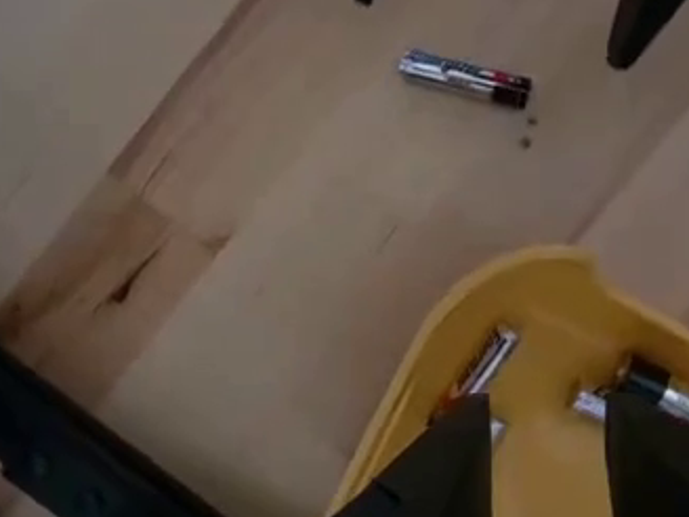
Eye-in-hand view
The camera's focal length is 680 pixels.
Measured from the camera, pixel (13, 45) is 25.3 centimetres away.
The range from the camera to pixel (246, 345) is 24.3 centimetres.
Pixel (238, 68) lies at roughly 24.2 centimetres from the camera.
In camera coordinates, pixel (148, 370) has a depth of 24.8 centimetres.
Measured from the camera, pixel (59, 425) is 23.2 centimetres away.
